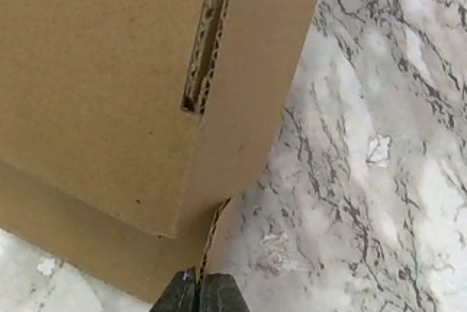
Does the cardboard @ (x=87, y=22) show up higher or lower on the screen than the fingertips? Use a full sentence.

In the picture, the cardboard @ (x=87, y=22) appears higher than the fingertips.

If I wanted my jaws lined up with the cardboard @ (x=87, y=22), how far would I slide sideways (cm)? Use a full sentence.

Centering the tool tip on the cardboard @ (x=87, y=22) calls for a sideways translation of 2.2 centimetres left.

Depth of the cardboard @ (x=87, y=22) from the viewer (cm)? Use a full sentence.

The range from the camera to the cardboard @ (x=87, y=22) is 11.7 centimetres.

